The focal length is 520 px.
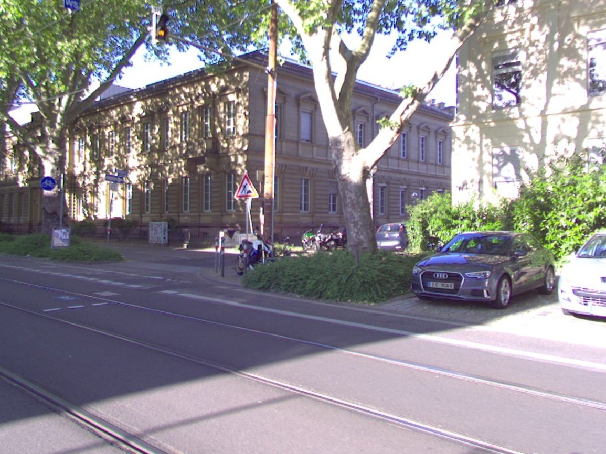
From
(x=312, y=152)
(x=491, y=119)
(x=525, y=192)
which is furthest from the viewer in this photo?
(x=312, y=152)

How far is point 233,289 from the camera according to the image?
486 inches

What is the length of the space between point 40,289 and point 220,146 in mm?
20249

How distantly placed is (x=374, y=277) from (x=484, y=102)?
44.1 feet

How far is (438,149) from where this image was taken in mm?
44924

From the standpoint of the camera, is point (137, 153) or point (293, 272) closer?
point (293, 272)

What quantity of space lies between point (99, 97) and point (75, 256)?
8188 mm

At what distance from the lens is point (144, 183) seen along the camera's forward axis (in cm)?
3754

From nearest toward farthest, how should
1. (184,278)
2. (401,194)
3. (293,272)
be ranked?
(293,272)
(184,278)
(401,194)

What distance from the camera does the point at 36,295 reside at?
10591 millimetres

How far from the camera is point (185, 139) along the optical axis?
34202mm

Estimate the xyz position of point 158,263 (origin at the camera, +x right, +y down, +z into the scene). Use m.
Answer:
(-5.70, 1.39, 20.50)

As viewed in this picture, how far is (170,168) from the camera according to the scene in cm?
3446

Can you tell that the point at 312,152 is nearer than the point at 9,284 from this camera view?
No

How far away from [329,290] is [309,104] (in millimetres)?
23608

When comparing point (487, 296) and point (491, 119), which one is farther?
point (491, 119)

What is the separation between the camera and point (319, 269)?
11.4 meters

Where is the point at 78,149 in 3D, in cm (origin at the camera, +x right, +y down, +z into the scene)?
(-1925, -651, 4430)

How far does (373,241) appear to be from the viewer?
1242cm

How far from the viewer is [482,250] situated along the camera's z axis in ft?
38.9

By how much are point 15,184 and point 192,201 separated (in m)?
30.2

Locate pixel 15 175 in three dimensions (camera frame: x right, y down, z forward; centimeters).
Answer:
(-2950, -516, 5294)

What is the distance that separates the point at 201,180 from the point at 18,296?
22501mm
